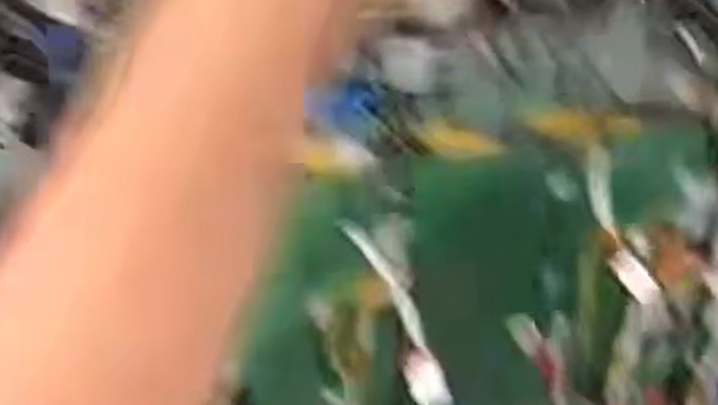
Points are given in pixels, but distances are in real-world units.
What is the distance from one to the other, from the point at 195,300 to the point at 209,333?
0.01m

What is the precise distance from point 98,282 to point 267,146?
0.06 m

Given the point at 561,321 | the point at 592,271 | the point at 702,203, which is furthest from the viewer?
the point at 561,321

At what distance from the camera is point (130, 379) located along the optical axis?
28.4cm

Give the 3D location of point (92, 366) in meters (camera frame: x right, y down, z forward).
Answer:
(-0.069, 0.042, 0.274)

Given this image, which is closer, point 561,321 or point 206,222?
point 206,222

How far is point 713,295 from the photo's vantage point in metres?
0.63

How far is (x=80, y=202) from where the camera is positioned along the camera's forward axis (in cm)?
27.2

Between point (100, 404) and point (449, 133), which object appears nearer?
point (100, 404)

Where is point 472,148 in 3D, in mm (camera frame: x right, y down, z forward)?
(133, -64, 1239)

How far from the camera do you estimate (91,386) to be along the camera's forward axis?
274 mm

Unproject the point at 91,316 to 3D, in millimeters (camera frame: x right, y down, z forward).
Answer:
(-69, 29, 272)

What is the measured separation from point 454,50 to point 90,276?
3.232 feet

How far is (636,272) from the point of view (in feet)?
2.14

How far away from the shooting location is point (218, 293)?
0.990 feet

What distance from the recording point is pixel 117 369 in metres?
0.28

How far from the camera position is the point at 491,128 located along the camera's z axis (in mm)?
1227

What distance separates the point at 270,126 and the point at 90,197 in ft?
0.18

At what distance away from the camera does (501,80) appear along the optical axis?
1172mm

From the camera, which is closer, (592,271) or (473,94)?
(592,271)

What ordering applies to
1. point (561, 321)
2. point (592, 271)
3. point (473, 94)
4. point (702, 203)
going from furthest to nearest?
point (473, 94)
point (561, 321)
point (592, 271)
point (702, 203)

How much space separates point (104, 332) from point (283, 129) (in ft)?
0.25

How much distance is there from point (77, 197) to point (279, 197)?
2.44 inches
